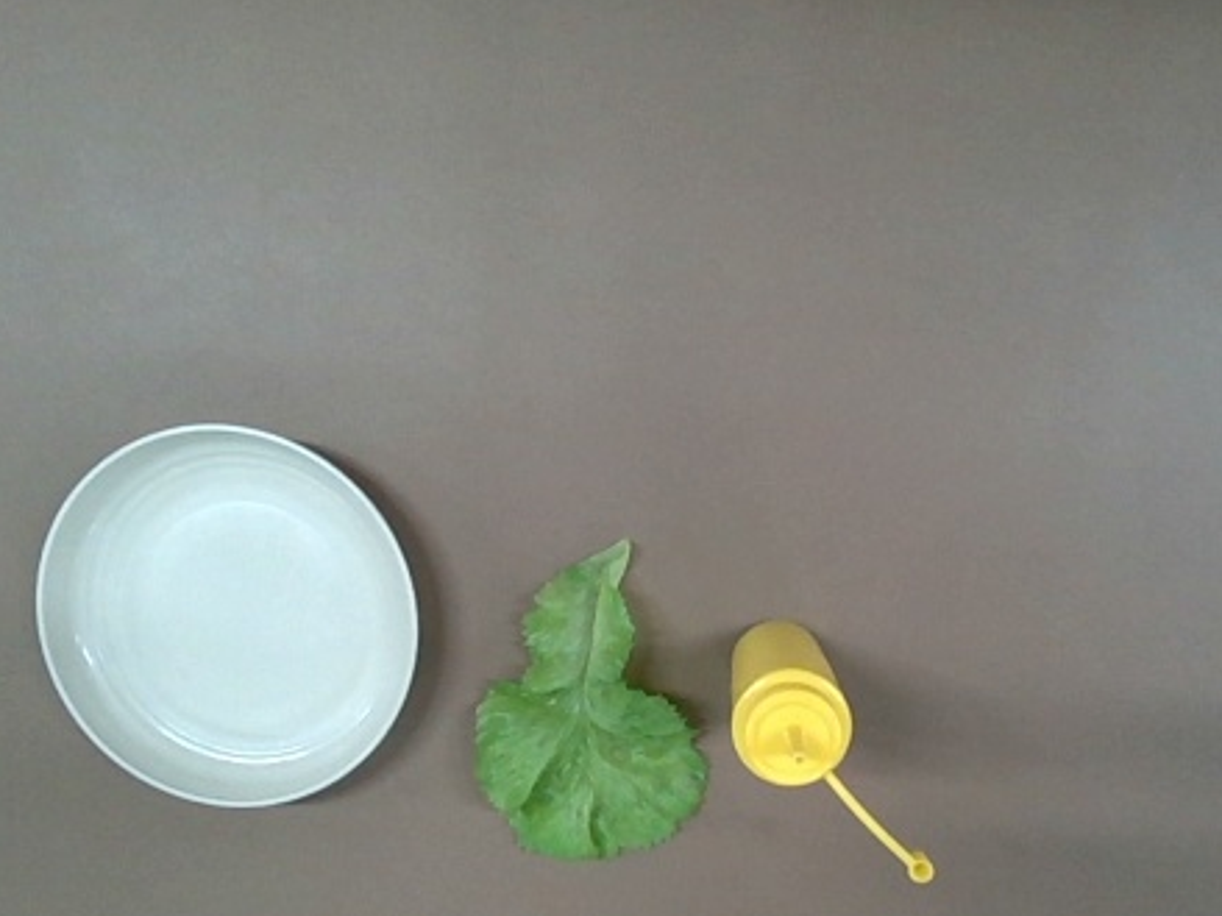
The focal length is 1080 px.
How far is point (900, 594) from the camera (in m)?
0.558
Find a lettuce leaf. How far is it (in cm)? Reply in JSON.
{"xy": [594, 728], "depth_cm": 55.8}
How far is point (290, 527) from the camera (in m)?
0.559
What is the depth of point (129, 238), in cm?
54.5
